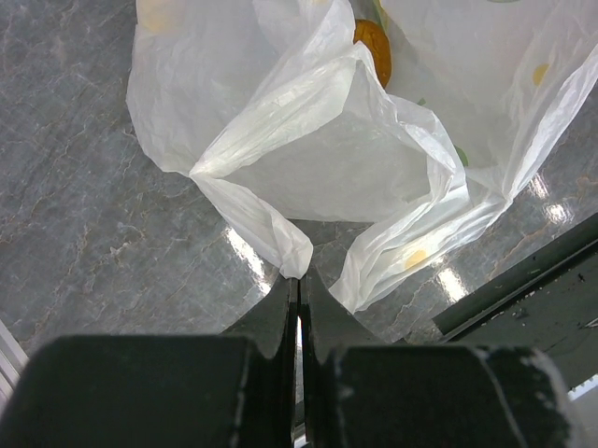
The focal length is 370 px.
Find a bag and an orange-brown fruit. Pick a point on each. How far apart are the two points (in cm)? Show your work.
Bag: pixel (302, 114), depth ≈ 13.8 cm
Orange-brown fruit: pixel (368, 32), depth ≈ 30.7 cm
Offset across the image ≈ 13.3 cm
Depth offset = 30.7 - 13.8 = 16.9 cm
Distance = √(offset across the image² + depth offset²) = √(13.3² + 16.9²) = 21.5 cm
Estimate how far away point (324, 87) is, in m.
0.137
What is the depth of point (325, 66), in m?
0.134
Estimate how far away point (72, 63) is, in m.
0.334
